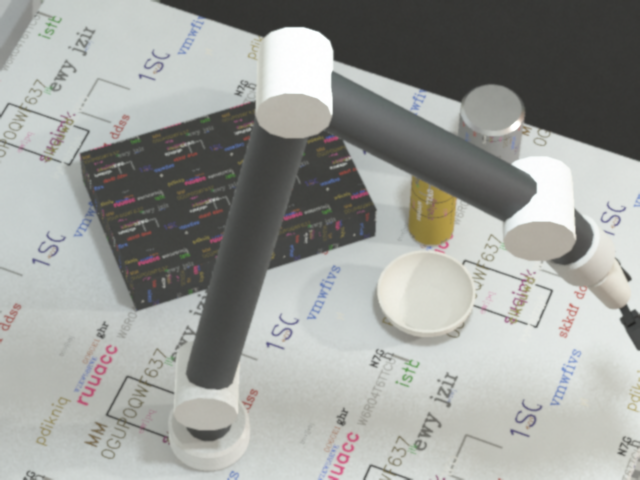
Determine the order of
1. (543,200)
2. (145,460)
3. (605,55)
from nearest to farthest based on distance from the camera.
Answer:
(543,200) < (145,460) < (605,55)

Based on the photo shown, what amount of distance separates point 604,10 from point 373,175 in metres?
0.456

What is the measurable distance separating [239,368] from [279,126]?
24.82 inches

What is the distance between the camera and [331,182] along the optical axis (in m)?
2.907

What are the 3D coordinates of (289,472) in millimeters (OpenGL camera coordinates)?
(-33, -253, -2755)

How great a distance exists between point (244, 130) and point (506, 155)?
0.306 metres

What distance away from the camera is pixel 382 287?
2859 millimetres

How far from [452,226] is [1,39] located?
64.5 cm

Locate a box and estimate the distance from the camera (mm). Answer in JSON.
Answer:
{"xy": [190, 194], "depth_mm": 2895}

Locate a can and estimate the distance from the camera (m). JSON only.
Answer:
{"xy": [493, 121], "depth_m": 2.891}

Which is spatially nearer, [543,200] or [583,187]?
[543,200]

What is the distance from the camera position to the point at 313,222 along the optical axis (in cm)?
287.5

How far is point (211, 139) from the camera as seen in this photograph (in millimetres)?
2940

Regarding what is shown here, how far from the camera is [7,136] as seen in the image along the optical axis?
300.8 centimetres

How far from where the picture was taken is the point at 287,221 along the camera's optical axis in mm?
2875

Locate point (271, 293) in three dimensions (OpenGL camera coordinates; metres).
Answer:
(-0.055, -0.061, -2.886)

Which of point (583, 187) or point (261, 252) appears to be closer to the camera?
point (261, 252)

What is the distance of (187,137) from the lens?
294.1 cm

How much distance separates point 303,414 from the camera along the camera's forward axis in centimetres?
279.6
